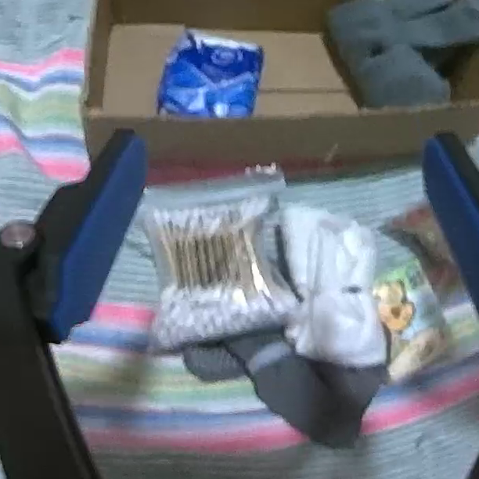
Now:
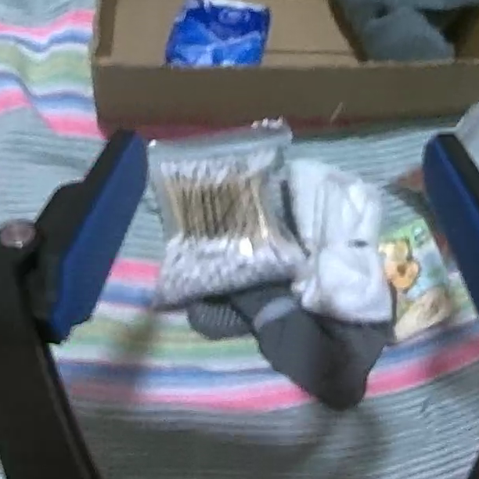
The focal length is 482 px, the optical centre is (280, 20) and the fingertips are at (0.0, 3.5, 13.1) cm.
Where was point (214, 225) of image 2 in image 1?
[208, 275]
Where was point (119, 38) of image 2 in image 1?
[110, 81]
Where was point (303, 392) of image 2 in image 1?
[298, 433]
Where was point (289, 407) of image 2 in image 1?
[286, 447]
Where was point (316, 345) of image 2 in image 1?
[311, 388]
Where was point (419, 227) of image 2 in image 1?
[414, 268]
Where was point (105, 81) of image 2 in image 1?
[95, 131]
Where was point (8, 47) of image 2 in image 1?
out of view
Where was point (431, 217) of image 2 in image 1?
[426, 252]
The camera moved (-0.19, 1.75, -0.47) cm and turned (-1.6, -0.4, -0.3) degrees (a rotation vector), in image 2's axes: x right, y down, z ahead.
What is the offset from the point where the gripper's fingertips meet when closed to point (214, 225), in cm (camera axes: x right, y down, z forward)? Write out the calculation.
In image 1: (208, 275)
Lens distortion: too large to triangulate
Depth by eye ≈ 20.6 cm
Right of the camera ≈ -3.1 cm
Down from the camera ≈ 9.5 cm
From the fingertips = (right, down, depth) - fingertips = (-3.1, 9.5, 20.6) - (0.0, 3.5, 13.1) = (-3.1, 6.0, 7.5) cm
Between the fingers? no
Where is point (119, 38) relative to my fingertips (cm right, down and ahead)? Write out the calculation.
In image 1: (110, 81)
Lens distortion: too large to triangulate
Depth by eye ≈ 30.7 cm
Right of the camera ≈ -10.7 cm
Down from the camera ≈ 1.2 cm
From the fingertips = (right, down, depth) - fingertips = (-10.7, 1.2, 30.7) - (0.0, 3.5, 13.1) = (-10.7, -2.3, 17.6) cm
Between the fingers? no
